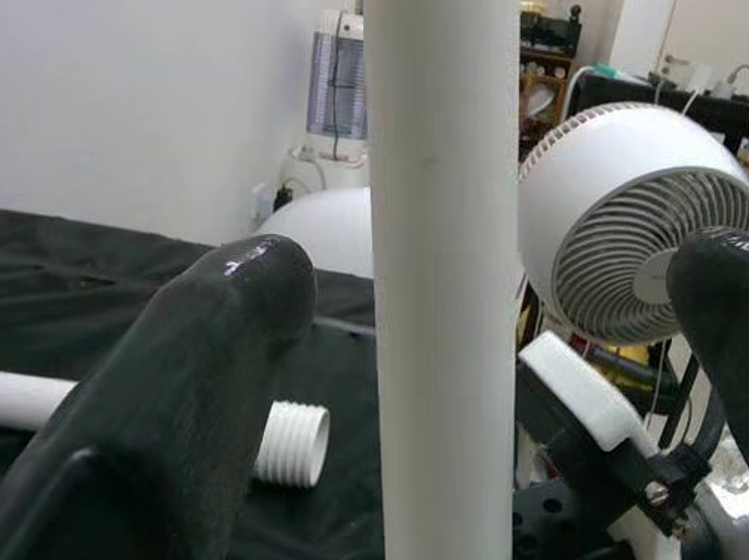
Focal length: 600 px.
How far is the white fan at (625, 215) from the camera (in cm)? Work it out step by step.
Real span ≈ 25.3 cm
Opposite edges: (551, 306), (699, 126)
Span in pixels = √((699 - 551)² + (306 - 126)²) = 233 px
Depth = focal length · real span / span in pixels = 600 · 25.3 / 233 = 65.2 cm
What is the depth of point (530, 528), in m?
0.18
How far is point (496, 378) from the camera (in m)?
0.11
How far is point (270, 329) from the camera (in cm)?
8.0
